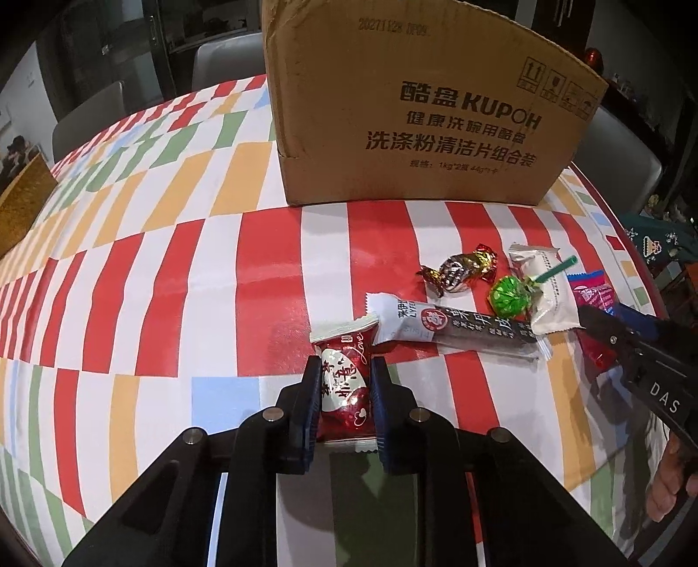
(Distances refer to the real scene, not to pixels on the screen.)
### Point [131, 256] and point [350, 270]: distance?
171 millimetres

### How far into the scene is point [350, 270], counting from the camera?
156 millimetres

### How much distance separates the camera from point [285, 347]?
133 millimetres

